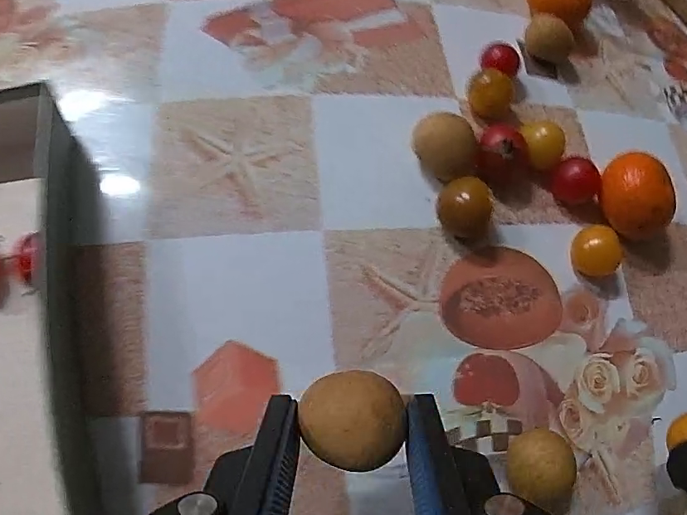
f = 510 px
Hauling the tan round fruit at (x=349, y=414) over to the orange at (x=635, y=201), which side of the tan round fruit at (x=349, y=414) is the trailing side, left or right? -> left
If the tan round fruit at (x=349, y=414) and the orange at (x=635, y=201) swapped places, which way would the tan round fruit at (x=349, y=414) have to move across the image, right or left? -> right
